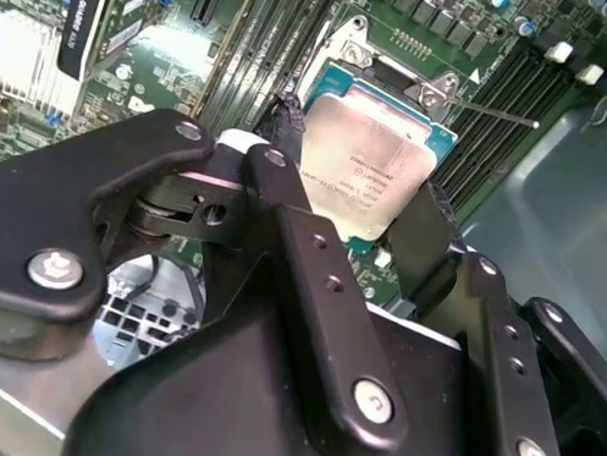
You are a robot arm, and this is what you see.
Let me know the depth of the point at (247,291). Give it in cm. 9.5 cm
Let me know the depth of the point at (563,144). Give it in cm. 24.9 cm
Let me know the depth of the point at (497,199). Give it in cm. 27.6 cm
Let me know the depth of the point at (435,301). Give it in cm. 12.7 cm
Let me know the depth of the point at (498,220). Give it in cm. 26.8 cm
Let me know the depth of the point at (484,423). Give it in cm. 7.5 cm
